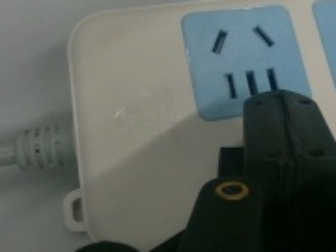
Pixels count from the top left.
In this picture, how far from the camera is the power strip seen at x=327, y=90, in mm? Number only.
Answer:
116
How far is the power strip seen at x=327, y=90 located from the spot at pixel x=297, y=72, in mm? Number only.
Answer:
11
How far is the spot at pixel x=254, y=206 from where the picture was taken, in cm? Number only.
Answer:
6.7
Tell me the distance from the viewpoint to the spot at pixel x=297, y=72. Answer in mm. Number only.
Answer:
117
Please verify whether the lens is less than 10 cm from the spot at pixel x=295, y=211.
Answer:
yes
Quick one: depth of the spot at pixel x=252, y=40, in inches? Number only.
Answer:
4.7
